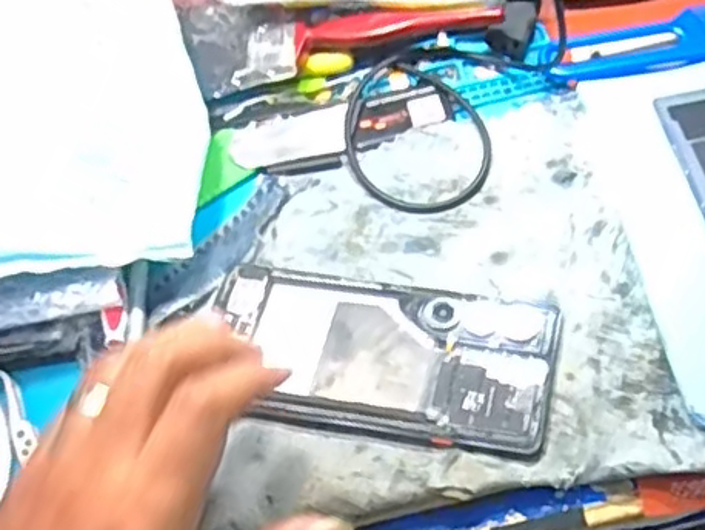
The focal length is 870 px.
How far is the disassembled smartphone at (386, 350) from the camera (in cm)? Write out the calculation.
Opposite edges: (213, 305), (557, 356)
Real span parallel to the image plane: about 15.8 cm
Span in the image = sqrt((557 - 213)^2 + (356 - 305)^2) = 348 px
Distance = focal length * real span / span in the image = 870 * 15.8 / 348 = 39.5 cm
